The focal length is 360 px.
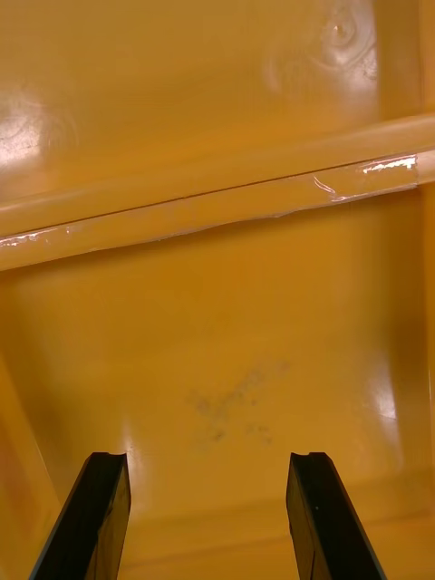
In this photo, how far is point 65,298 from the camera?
240mm

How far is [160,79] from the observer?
0.682 ft

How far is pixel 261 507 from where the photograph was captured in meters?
0.290

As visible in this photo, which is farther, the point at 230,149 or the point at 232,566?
the point at 232,566

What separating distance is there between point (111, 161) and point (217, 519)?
0.938ft

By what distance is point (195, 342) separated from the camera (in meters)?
0.251

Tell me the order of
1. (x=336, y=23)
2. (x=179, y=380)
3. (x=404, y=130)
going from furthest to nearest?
(x=179, y=380) > (x=336, y=23) > (x=404, y=130)

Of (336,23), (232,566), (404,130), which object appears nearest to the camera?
(404,130)

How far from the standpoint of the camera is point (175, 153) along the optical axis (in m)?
0.219

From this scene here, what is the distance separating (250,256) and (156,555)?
0.267 m

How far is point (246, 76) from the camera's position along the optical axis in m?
0.209

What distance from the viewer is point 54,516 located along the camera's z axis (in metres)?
0.280

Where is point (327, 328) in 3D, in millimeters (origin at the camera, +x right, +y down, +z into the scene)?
(83, 27, 252)

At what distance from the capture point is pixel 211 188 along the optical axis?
0.532 ft

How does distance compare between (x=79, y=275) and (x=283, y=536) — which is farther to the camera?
(x=283, y=536)

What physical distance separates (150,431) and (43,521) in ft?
0.345

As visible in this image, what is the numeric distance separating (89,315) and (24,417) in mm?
96

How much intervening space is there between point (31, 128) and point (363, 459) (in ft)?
1.094

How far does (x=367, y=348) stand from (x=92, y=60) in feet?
0.843

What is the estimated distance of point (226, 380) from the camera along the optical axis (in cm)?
25.9

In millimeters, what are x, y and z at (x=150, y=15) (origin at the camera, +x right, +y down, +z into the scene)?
(-33, -154, 199)

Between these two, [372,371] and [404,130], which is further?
[372,371]

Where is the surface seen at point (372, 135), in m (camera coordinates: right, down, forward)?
(0.072, -0.069, 0.158)
